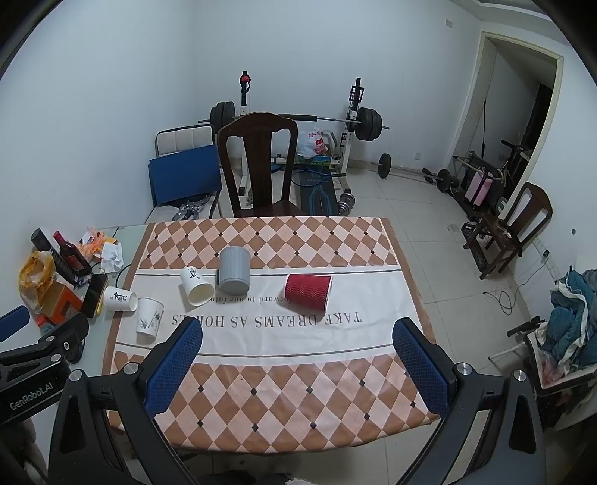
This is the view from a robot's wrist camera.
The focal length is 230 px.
**Which side of the image centre is crowded by the white paper cup located at (200, 290), left or right?**
Left.

**Suppose a fan blew on the white paper cup located at (200, 290) from the side that faces away from the centre of the picture. Which way would it get pushed, left or right?**
Right.

